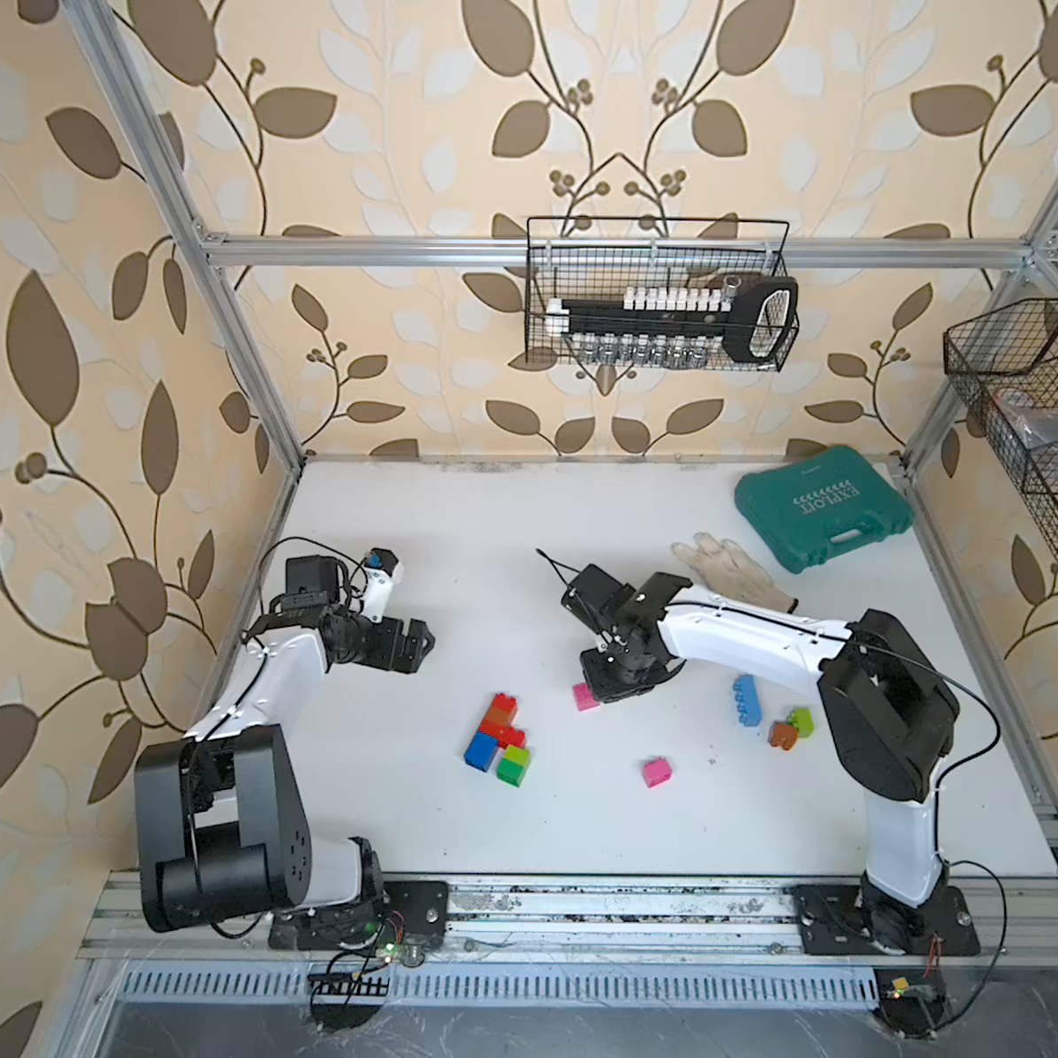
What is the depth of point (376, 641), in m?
0.803
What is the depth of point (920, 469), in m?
1.247
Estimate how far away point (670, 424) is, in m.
1.209
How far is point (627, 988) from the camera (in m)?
0.715
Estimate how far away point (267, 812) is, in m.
0.436
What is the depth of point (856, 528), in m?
1.099
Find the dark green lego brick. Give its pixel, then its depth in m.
(510, 771), 0.845 m
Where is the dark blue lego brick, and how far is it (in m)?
(481, 751), 0.879 m
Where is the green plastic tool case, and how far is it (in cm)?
(808, 506), 109.0 cm
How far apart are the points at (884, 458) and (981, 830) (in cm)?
67.0
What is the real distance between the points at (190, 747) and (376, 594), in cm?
37.5
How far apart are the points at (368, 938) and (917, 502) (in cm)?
113.4
